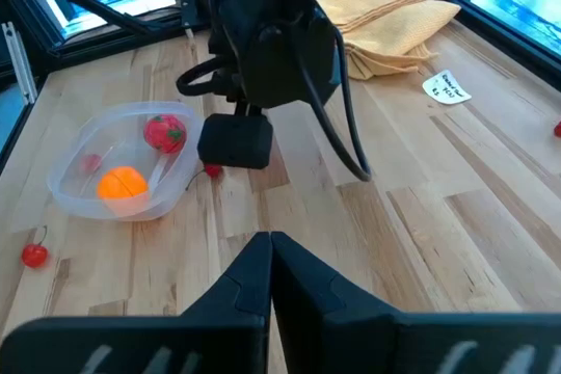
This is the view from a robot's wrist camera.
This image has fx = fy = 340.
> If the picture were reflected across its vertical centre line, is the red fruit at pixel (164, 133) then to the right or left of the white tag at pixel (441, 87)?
right
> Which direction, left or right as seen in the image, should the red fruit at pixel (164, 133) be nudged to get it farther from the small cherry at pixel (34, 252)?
right
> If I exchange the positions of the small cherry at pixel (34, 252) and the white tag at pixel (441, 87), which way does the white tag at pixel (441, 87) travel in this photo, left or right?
left
